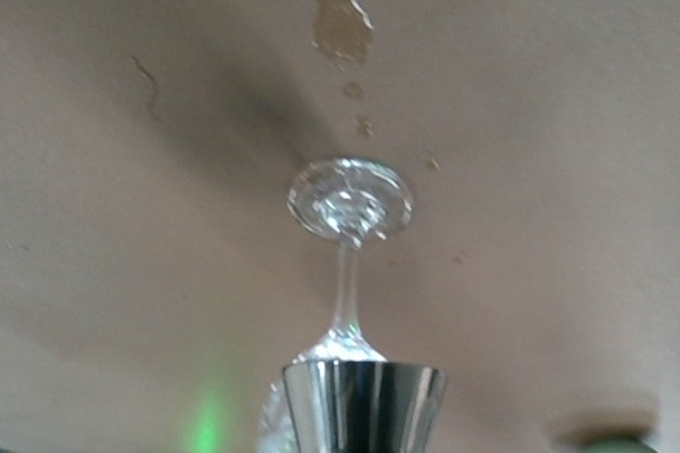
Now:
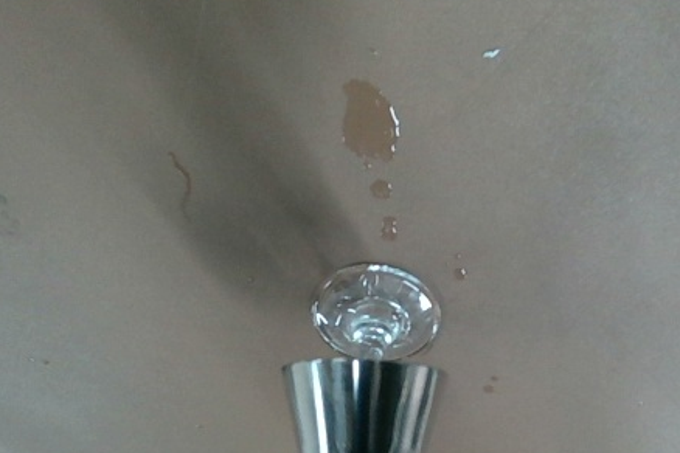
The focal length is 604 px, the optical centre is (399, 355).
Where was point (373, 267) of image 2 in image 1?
[347, 162]
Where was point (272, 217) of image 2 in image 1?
[244, 117]
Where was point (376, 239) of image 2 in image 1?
[349, 135]
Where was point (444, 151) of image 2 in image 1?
[417, 55]
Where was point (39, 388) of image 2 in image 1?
[22, 270]
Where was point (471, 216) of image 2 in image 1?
[443, 114]
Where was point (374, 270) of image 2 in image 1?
[348, 165]
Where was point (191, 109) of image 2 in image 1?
[151, 13]
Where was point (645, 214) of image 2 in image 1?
[611, 112]
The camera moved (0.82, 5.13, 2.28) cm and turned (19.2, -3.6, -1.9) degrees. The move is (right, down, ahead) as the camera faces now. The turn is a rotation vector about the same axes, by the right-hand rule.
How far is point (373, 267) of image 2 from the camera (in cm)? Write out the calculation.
Same point in image 1: (347, 162)
Lens distortion: small
With the camera's turn undone = (347, 162) rotated by (-19.2, 3.6, 1.9) degrees = (390, 370)
Shift in y = 370 − 267 = 103 px
Pixels from centre = 370 − 355 = 15 px
Depth = (focal length × move down − pixels from centre × move ahead) ÷ shift = (604 × 5.13 − 15 × 2.28) ÷ 103 = (3098.52 − 34.2) ÷ 103 = 3064.32 ÷ 103 = 29.8 cm
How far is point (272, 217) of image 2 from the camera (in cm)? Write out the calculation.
Same point in image 1: (244, 117)
Lens distortion: small
With the camera's turn undone = (244, 117) rotated by (-19.2, 3.6, 1.9) degrees = (298, 328)
Shift in y = 328 − 217 = 111 px
Pixels from centre = 328 − 355 = -27 px
Depth = (focal length × move down − pixels from centre × move ahead) ÷ shift = (604 × 5.13 − (-27) × 2.28) ÷ 111 = (3098.52 − (-61.56)) ÷ 111 = 3160.08 ÷ 111 = 28.5 cm
